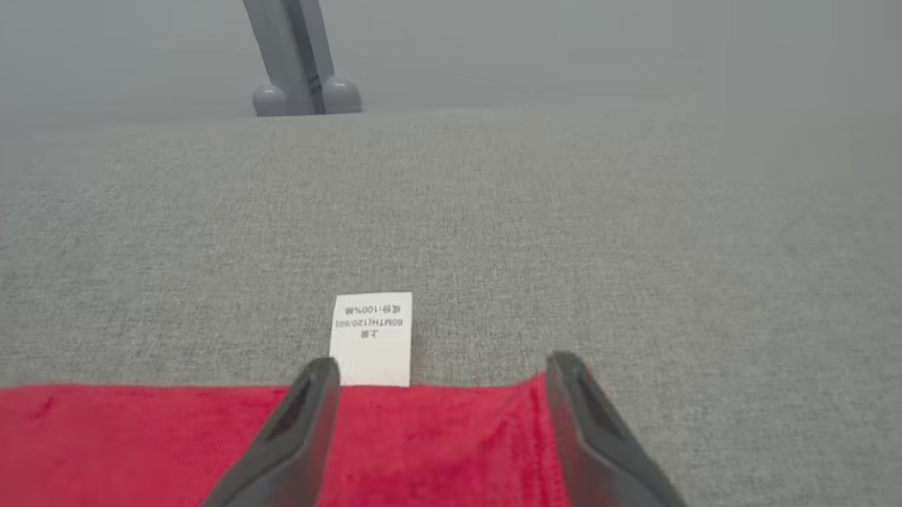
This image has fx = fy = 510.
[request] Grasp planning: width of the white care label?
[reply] Approx. 25 mm
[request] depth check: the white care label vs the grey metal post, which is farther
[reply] The grey metal post
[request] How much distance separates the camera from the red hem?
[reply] Approx. 140 mm
